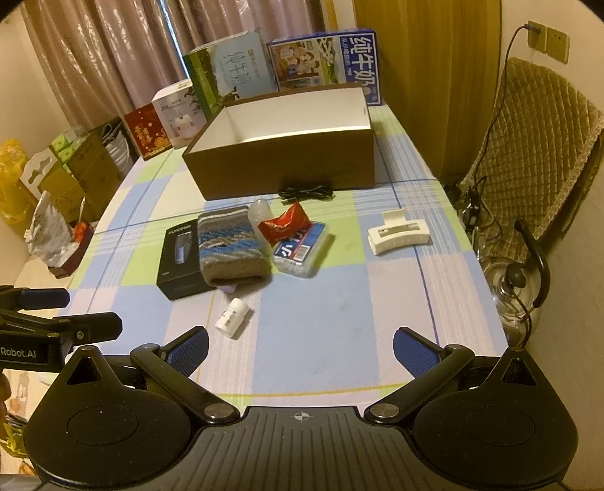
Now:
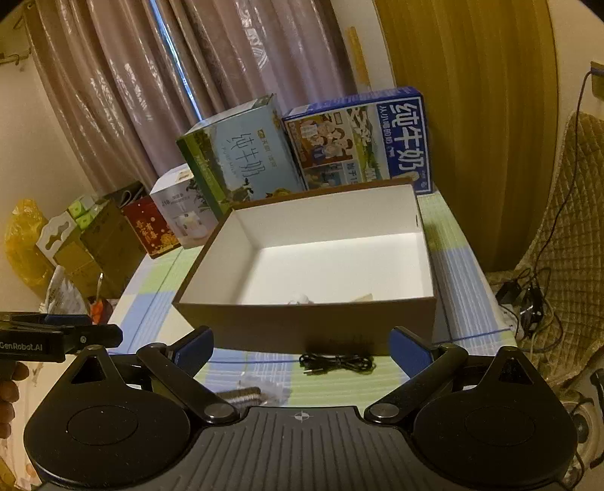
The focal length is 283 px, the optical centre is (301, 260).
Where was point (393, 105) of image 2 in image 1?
[352, 37]
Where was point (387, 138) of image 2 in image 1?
[346, 61]
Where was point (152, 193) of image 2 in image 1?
[153, 101]
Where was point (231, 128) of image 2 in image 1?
[228, 47]
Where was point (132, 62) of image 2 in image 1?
[120, 7]
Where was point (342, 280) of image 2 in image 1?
hidden
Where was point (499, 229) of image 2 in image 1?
[444, 149]
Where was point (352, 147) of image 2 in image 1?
[318, 67]
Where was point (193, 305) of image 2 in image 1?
[201, 152]
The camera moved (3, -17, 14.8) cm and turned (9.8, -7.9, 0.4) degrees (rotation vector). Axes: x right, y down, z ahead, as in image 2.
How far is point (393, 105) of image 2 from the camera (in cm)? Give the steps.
Match in image 1: (352, 37)
Lens distortion: too large to triangulate
Depth by eye ≈ 45.5 cm
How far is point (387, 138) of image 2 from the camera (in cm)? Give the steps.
Match in image 1: (346, 61)
Lens distortion: too large to triangulate
Depth by eye ≈ 50.5 cm
